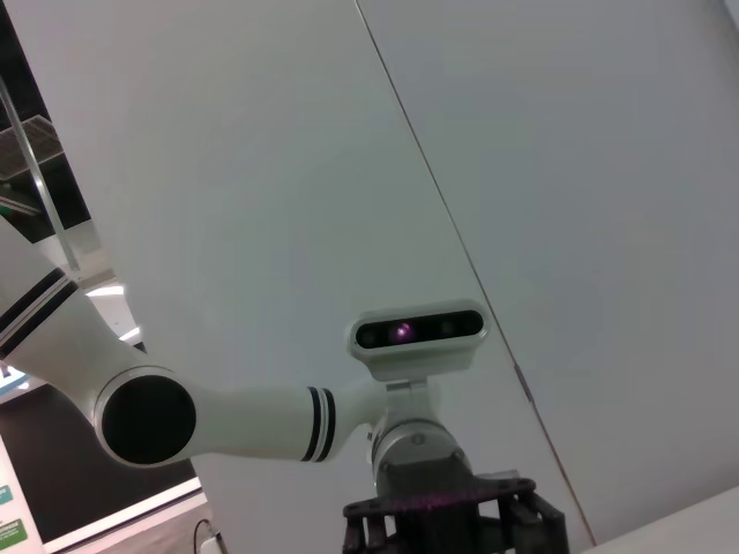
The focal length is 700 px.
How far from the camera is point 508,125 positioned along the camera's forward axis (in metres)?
0.830

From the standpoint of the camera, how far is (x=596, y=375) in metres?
0.809

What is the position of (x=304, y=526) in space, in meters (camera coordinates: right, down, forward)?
(-0.083, 0.281, 0.795)

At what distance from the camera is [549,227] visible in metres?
0.820

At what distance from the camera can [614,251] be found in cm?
81.4

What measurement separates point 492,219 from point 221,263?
1.076ft

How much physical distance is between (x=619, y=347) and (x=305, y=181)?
1.364ft

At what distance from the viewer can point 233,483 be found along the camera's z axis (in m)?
0.803

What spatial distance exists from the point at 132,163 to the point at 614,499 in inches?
27.17

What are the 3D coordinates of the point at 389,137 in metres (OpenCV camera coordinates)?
(0.015, -0.169, 0.838)

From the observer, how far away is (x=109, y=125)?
2.835 feet

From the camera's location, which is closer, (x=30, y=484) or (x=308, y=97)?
(x=308, y=97)

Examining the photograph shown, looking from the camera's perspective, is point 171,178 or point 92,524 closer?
point 171,178

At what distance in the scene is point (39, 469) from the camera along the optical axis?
1437 millimetres

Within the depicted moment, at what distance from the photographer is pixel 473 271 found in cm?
82.3

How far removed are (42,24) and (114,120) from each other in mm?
157

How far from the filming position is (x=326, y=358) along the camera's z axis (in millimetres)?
828

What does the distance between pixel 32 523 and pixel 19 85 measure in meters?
2.234

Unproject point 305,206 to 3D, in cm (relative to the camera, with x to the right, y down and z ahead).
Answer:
(-8.6, -8.7, 83.8)

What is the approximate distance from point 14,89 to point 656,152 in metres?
2.995
